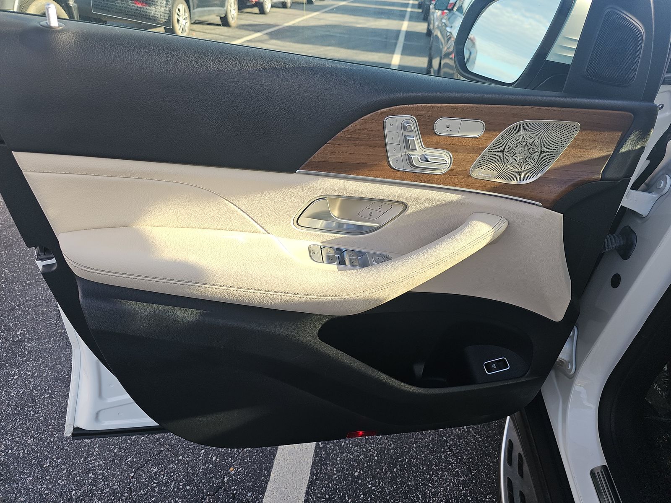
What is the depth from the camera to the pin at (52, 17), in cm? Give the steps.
Edges: (53, 2), (53, 28)
Real span parallel to the image plane ≈ 3.0 cm
Span in the image = 28 - 2 = 26 px
Focal length ≈ 450 px
Distance from the camera = focal length * real span / span in the image = 450 * 3.0 / 26 = 51.9 cm
